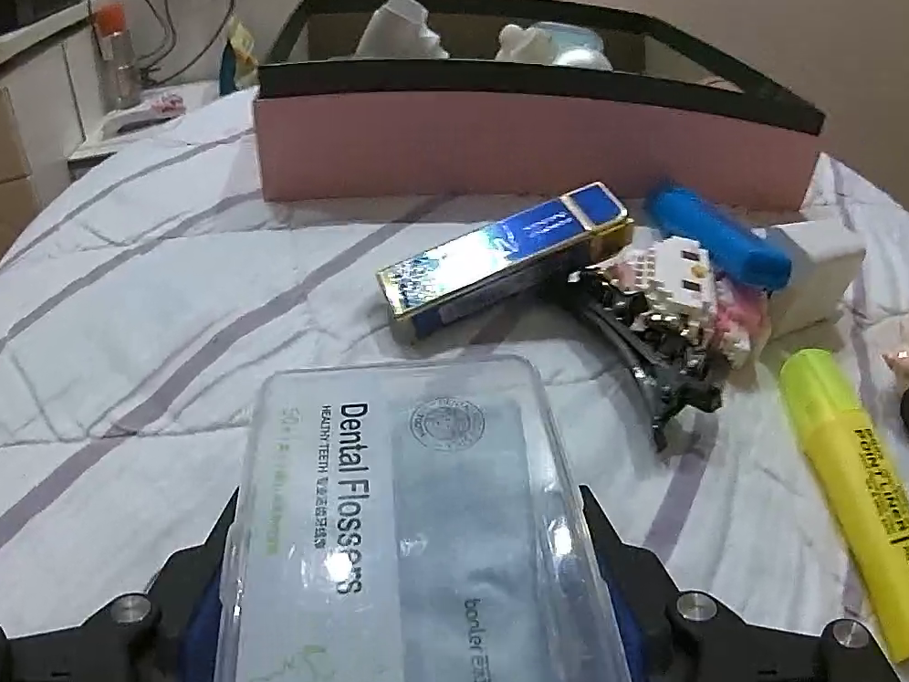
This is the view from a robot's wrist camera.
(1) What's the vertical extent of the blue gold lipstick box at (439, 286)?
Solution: 3.0 cm
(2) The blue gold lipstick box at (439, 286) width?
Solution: 2.2 cm
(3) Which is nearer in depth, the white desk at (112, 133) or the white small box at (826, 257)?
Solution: the white small box
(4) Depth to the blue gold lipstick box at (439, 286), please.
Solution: 15.8 cm
